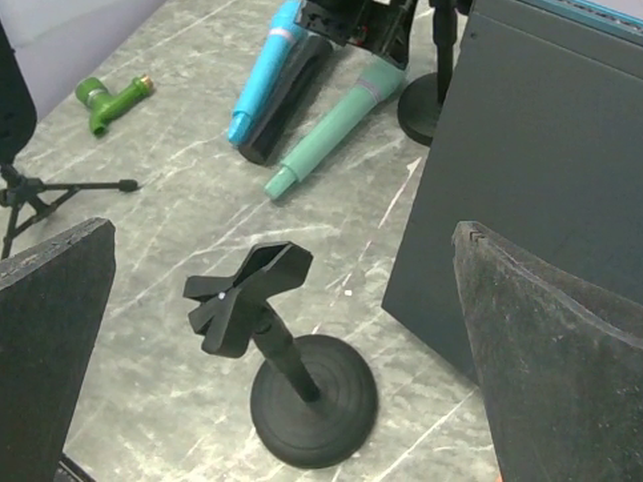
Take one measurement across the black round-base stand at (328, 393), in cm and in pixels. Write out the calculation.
Actual size ≈ 10.8 cm
Endpoints: (262, 444), (366, 365)
Size in pixels = √((366 − 262)² + (444 − 365)²) = 131 px
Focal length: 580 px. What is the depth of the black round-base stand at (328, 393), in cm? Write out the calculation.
Depth = focal length × actual size / size in pixels = 580 × 10.8 / 131 = 47.8 cm
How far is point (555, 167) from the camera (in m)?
0.35
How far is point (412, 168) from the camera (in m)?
0.63
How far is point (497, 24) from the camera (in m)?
0.35
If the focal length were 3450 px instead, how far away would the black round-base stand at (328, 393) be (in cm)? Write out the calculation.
Depth = focal length × actual size / size in pixels = 3450 × 10.8 / 131 = 284.4 cm
